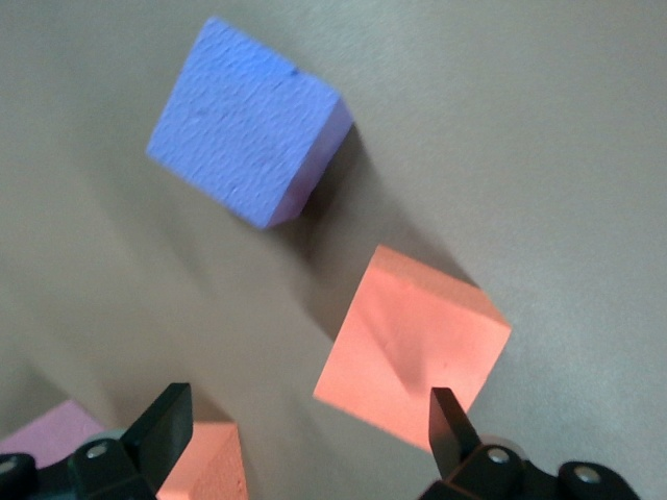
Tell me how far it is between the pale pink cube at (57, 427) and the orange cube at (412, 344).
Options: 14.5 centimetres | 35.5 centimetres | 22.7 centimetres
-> 22.7 centimetres
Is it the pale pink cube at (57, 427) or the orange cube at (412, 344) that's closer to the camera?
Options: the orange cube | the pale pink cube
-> the orange cube
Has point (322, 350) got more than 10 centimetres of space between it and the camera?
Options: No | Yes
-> Yes
